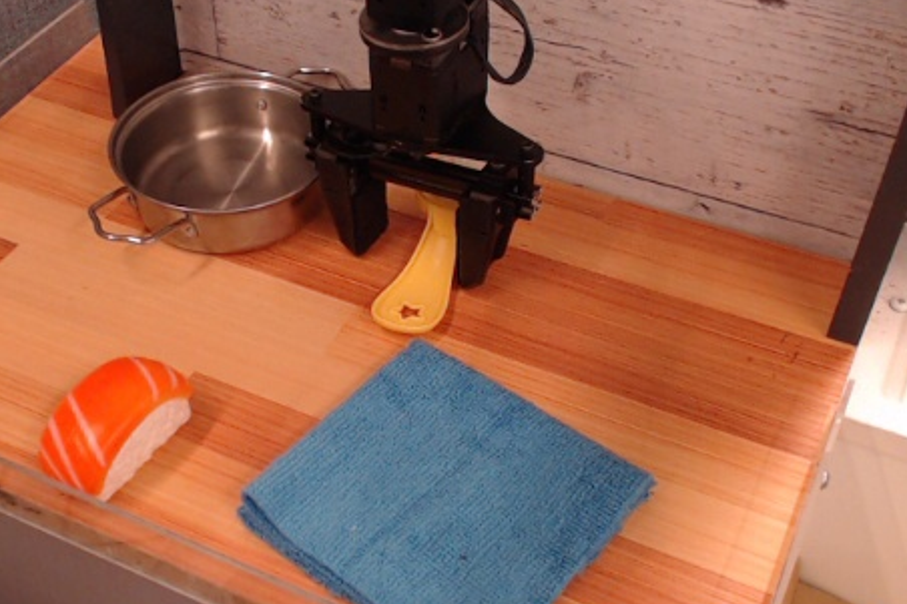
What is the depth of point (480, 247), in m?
0.48
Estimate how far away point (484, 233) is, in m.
0.47
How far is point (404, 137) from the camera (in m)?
0.46
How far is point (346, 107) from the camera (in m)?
0.48
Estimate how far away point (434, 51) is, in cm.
42.8
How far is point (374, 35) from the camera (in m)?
0.43
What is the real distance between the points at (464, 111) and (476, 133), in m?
0.01
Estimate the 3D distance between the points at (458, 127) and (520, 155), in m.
0.03
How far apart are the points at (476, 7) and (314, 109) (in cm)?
7.7
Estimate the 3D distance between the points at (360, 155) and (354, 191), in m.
0.02
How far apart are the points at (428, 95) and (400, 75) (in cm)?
1.3
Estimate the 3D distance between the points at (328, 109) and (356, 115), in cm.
1.2
